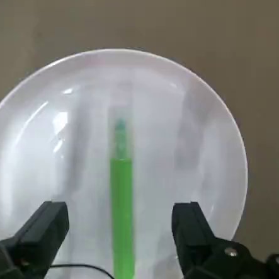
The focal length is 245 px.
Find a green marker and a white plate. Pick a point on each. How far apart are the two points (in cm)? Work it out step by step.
Green marker: at (122, 190), depth ≈ 17.4 cm
White plate: at (9, 147), depth ≈ 15.5 cm
Offset across the image ≈ 7.7 cm
Depth offset = 17.4 − 15.5 = 1.9 cm
Straight-line distance = √(offset across the image² + depth offset²) = √(7.7² + 1.9²) = 7.9 cm
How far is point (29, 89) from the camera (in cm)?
14.9
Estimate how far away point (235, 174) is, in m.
0.178
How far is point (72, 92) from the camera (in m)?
0.158
